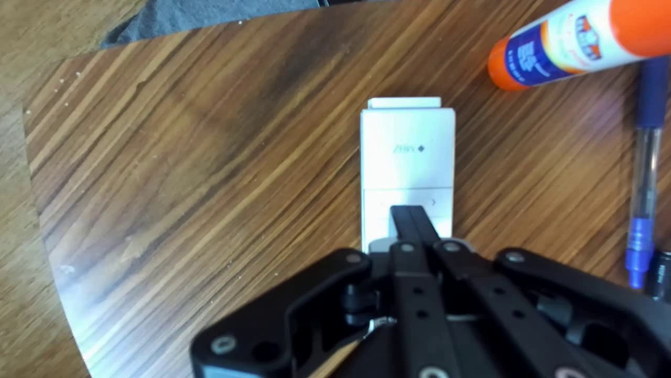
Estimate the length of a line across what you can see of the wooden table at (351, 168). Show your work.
Actual span ≈ 30.2 cm
Endpoints: (42, 236), (630, 107)
Apparent span = √((630 − 42)² + (236 − 107)²) = 602 px
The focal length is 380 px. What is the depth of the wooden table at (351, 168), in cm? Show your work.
Depth = focal length × actual span ÷ apparent span = 380 × 30.2 ÷ 602 = 19.1 cm
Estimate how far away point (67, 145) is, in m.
0.182
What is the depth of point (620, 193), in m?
0.204
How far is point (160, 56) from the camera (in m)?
0.180
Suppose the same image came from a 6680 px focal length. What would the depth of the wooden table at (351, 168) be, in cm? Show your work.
Depth = focal length × actual span ÷ apparent span = 6680 × 30.2 ÷ 602 = 335.1 cm
